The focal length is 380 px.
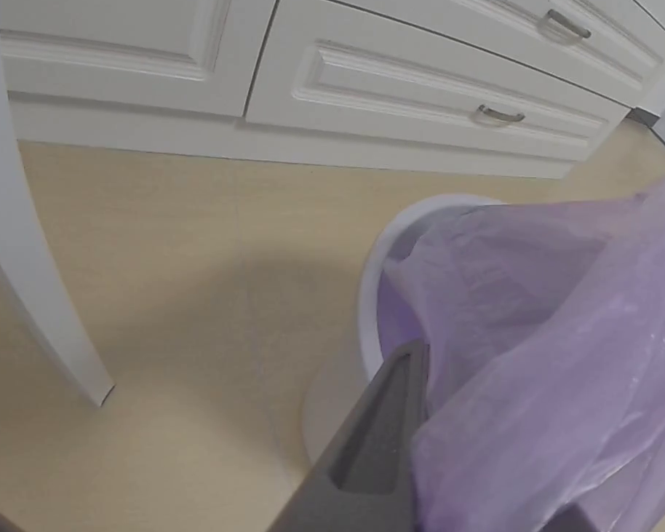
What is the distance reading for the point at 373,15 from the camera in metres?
0.359

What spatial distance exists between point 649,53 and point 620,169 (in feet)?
2.393

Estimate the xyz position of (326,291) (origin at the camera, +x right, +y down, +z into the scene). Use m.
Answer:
(-0.008, 0.031, 0.473)

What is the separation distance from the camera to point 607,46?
445mm

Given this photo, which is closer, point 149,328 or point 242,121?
point 149,328

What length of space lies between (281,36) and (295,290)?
29.0 cm

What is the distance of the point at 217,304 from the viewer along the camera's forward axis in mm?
421

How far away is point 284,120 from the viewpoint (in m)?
0.475

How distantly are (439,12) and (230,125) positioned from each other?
30.2 cm

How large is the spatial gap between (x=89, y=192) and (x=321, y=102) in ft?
1.015

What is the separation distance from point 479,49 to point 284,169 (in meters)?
0.333

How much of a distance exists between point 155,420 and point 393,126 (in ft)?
1.525

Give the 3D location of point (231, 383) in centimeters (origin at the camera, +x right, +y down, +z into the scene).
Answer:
(-10.0, 11.6, 38.3)

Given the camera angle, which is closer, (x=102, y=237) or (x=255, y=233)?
(x=102, y=237)

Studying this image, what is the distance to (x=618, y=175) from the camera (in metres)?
1.017

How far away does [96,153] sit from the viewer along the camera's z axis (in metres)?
0.455

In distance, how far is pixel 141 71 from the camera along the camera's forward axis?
0.372 meters

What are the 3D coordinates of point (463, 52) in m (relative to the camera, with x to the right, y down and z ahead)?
(0.168, -0.281, 0.426)

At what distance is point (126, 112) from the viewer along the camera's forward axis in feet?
1.375

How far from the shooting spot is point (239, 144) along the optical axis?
50.5cm
